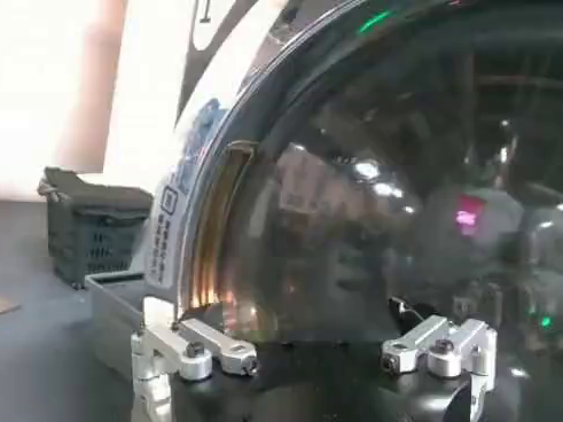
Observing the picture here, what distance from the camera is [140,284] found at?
4.132ft

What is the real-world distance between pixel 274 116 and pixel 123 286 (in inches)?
41.83

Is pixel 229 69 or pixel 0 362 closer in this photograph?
pixel 229 69

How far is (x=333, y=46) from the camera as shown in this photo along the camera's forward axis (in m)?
0.29

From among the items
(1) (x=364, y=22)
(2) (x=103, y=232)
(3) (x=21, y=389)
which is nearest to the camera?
(1) (x=364, y=22)

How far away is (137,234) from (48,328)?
0.55m

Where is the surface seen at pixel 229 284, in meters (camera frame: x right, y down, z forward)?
(-0.050, 0.072, 0.370)

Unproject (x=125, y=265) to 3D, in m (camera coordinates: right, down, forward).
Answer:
(-0.702, 0.246, 1.720)

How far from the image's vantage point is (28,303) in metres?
1.42

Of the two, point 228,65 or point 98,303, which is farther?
point 98,303

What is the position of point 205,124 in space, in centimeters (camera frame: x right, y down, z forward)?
(-6.4, -7.3, 32.5)

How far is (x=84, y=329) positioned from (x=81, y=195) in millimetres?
543

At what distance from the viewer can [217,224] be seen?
35.3 cm

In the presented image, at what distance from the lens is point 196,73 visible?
0.41 metres

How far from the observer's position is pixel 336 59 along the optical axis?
0.30m

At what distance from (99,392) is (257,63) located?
1031 millimetres

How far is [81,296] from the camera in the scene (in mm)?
1573

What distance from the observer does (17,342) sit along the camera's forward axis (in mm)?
1150

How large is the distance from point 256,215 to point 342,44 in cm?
16.8

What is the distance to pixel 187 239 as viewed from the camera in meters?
0.34

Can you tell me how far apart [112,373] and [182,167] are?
99.4 cm

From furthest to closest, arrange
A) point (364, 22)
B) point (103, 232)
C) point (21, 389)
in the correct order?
point (103, 232) > point (21, 389) > point (364, 22)

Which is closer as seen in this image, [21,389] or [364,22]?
[364,22]
